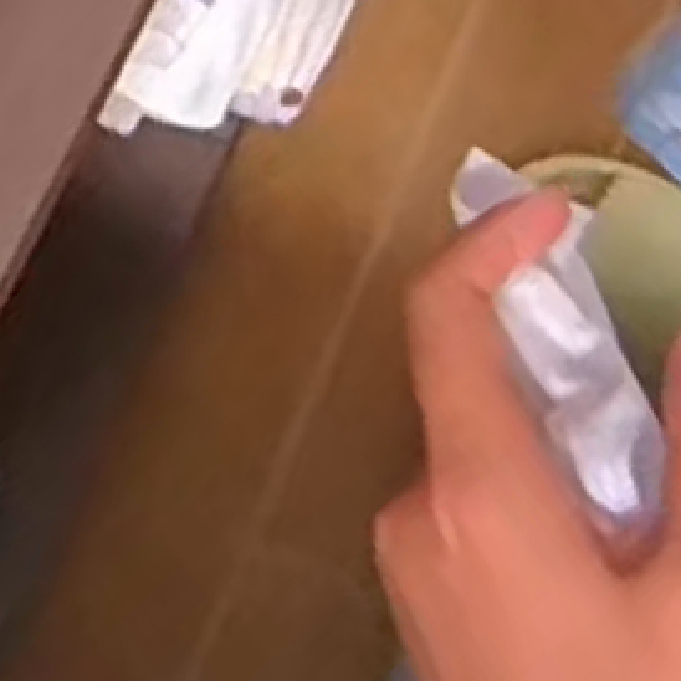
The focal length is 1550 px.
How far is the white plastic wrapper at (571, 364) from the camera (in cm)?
32.4
